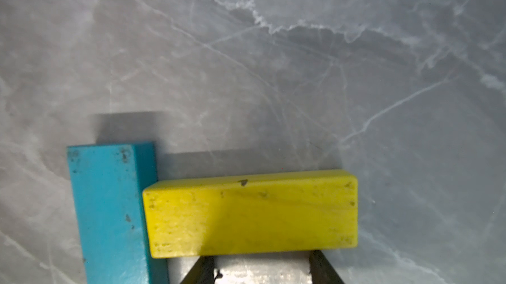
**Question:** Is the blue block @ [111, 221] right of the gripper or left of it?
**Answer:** Easy: left.

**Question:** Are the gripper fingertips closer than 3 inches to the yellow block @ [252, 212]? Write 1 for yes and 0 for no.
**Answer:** 1

